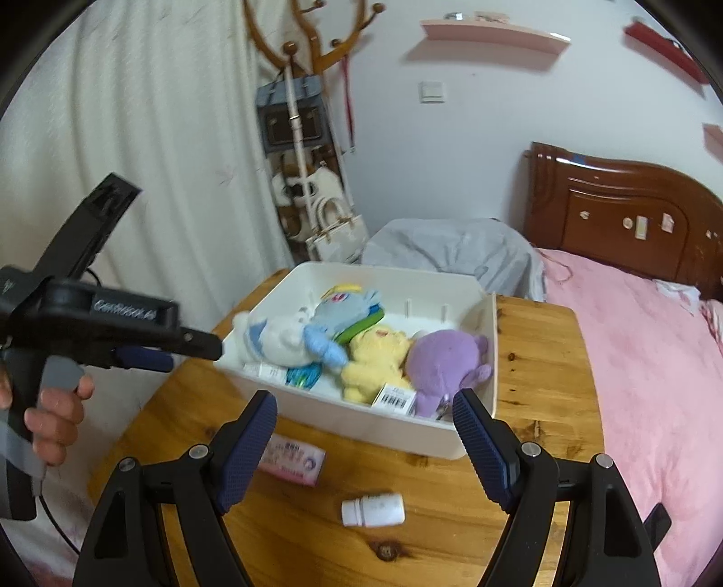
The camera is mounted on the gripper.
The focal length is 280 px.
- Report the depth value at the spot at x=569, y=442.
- The estimated depth of the spot at x=569, y=442 from the camera is 240 mm.
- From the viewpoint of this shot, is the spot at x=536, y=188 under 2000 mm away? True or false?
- True.
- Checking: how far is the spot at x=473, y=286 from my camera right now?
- The camera is separated from the spot at x=473, y=286 by 377 mm.
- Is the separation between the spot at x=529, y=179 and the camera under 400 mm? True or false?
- False.
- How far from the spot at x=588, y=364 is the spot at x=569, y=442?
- Measured point to point, the spot at x=569, y=442 and the spot at x=588, y=364 are 150 mm apart.
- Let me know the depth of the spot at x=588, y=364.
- The spot at x=588, y=364 sits 322 mm from the camera.
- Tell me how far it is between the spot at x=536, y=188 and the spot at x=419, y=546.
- The distance separating the spot at x=536, y=188 and the spot at x=419, y=546 is roughly 965 mm.
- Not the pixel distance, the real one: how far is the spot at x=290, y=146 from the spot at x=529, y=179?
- In the real scene, the spot at x=290, y=146 and the spot at x=529, y=179 are separated by 776 mm, point to point.
